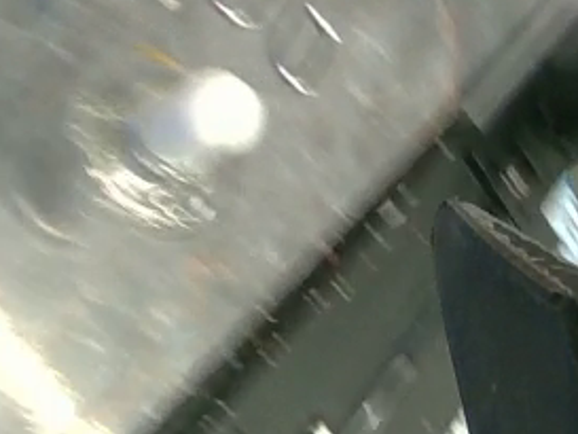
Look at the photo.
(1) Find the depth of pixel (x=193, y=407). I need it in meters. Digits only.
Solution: 0.380
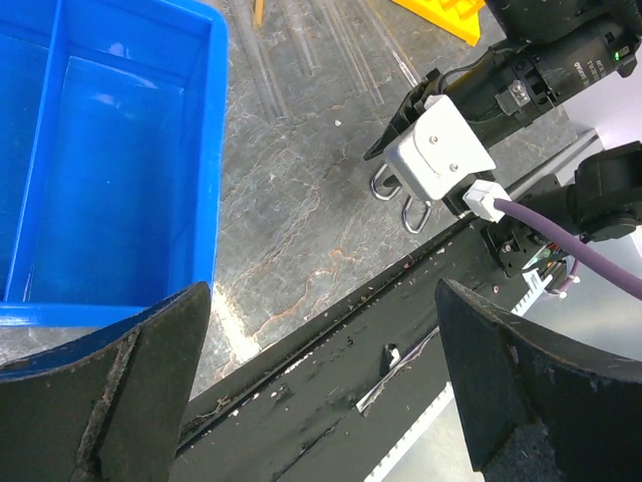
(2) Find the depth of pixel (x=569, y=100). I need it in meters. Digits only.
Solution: 0.694
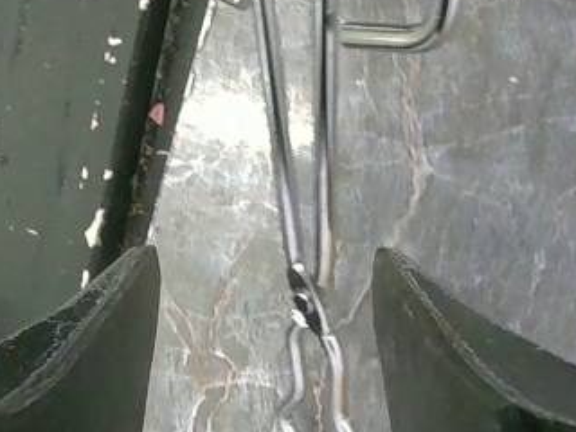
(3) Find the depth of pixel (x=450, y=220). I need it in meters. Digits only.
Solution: 0.199
